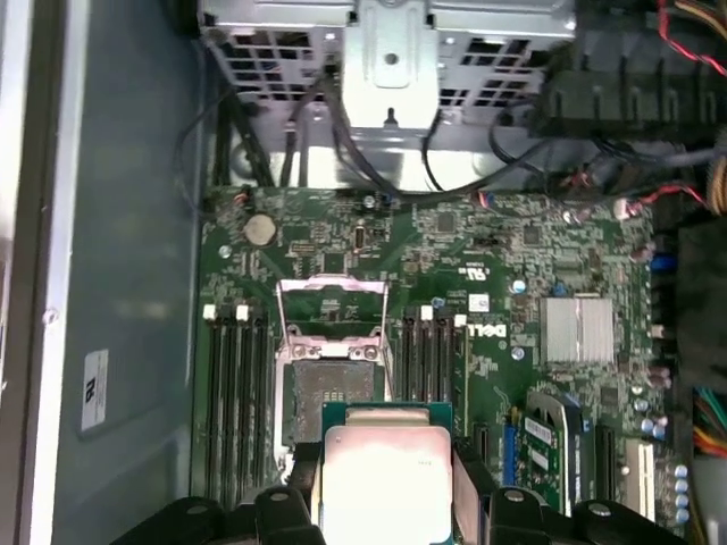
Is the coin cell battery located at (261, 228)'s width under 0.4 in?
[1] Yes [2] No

[2] No

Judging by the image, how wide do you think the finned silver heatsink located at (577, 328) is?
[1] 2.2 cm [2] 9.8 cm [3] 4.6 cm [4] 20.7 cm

[3] 4.6 cm

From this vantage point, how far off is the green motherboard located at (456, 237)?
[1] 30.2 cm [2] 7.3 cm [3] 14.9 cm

[1] 30.2 cm

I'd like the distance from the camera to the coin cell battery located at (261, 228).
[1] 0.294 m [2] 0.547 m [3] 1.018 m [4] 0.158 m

[1] 0.294 m

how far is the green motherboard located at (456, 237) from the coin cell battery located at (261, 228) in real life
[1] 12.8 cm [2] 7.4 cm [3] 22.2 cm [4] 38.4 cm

[1] 12.8 cm

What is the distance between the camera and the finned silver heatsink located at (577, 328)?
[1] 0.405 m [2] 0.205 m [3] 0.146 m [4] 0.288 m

[4] 0.288 m

